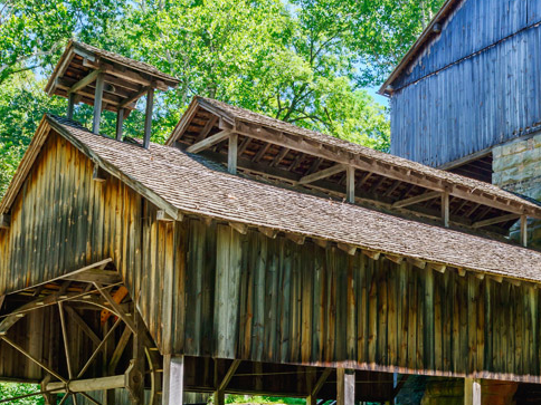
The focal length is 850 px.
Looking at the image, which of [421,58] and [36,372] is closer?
[36,372]

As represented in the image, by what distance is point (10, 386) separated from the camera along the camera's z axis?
84.1ft

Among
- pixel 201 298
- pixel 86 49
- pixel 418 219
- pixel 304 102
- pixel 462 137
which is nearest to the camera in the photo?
pixel 201 298

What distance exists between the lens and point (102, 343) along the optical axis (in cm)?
1648

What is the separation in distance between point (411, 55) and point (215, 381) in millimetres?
12322

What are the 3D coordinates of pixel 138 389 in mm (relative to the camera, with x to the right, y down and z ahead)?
(-2183, 3129, 14399)

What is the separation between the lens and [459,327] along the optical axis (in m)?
14.2

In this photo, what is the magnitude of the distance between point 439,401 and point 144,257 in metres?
9.68

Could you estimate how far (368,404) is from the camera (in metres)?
22.6

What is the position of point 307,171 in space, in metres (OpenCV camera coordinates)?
(0.81, -0.67, 18.21)

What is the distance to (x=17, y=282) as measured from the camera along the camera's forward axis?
16056 millimetres

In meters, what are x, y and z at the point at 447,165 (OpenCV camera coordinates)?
(4.86, -1.02, 23.02)

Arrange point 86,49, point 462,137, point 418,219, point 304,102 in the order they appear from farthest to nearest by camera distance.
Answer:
point 304,102 → point 462,137 → point 418,219 → point 86,49

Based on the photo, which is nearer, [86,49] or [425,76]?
[86,49]

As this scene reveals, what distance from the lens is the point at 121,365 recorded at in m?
18.5

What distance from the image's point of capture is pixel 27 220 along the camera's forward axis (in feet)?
52.6

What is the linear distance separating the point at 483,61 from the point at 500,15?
1287 millimetres

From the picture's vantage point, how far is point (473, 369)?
14291 mm

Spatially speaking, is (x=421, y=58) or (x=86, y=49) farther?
(x=421, y=58)

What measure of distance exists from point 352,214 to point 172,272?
406cm

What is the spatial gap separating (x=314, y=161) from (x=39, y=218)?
5.64 metres

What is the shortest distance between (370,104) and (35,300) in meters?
25.5

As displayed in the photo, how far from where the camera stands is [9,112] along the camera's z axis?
3527 cm
